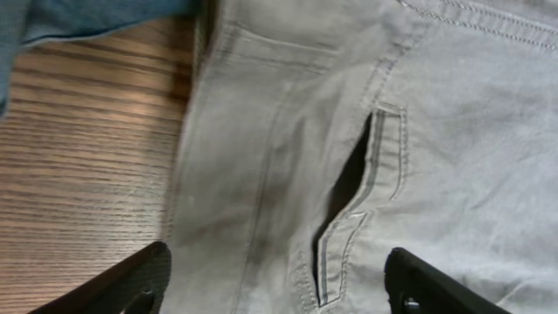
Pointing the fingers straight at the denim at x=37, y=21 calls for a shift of 79 millimetres left and 72 millimetres up.
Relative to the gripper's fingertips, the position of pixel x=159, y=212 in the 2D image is higher.
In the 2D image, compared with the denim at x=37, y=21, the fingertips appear lower.
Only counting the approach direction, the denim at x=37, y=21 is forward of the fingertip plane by 32 millimetres.
